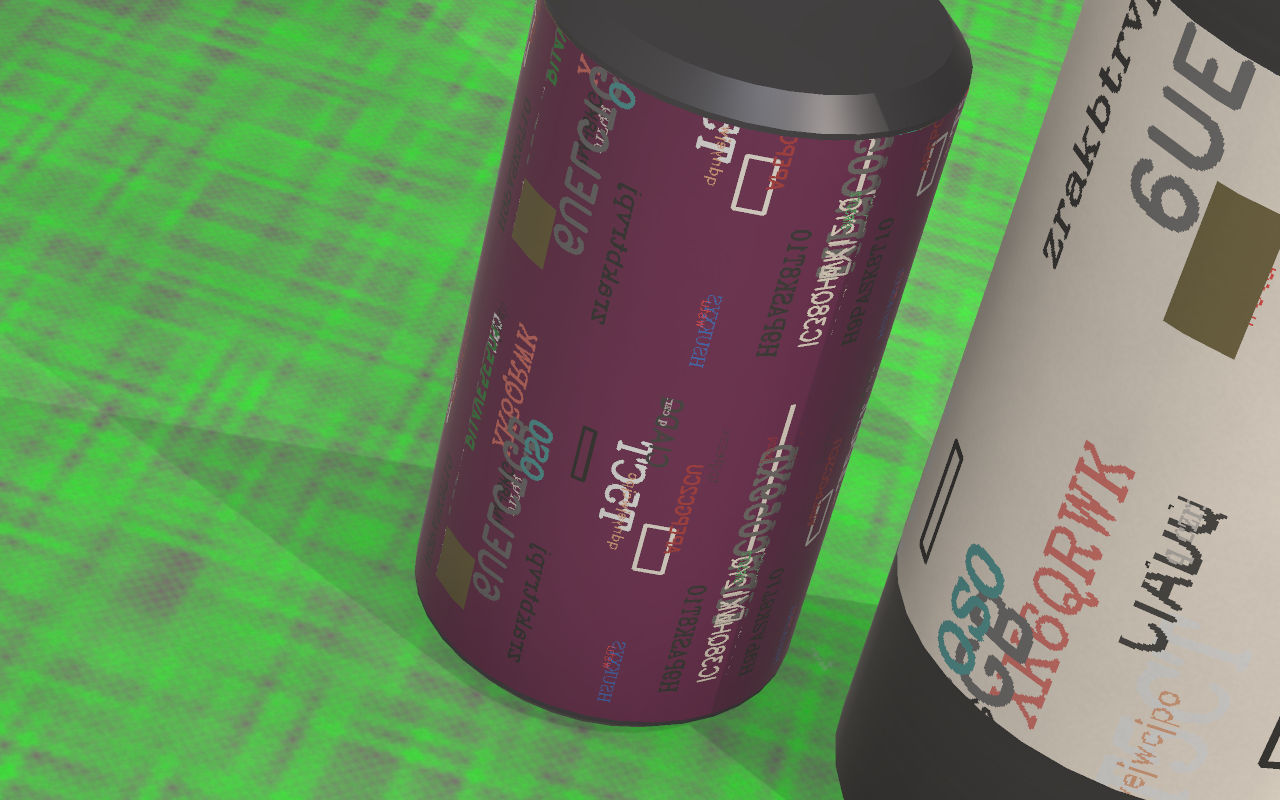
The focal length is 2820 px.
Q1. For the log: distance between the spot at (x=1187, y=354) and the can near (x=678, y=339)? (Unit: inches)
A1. 3.0

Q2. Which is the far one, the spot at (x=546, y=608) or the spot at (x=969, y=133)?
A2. spot at (x=969, y=133)

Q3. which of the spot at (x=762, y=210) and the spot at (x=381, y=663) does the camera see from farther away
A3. spot at (x=381, y=663)

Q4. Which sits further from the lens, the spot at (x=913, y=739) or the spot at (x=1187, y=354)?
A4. spot at (x=913, y=739)

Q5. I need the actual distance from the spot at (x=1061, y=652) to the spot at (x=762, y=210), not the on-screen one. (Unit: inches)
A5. 3.1

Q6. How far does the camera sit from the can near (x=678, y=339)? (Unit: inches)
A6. 16.3

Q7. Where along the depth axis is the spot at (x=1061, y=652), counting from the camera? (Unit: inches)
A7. 16.1

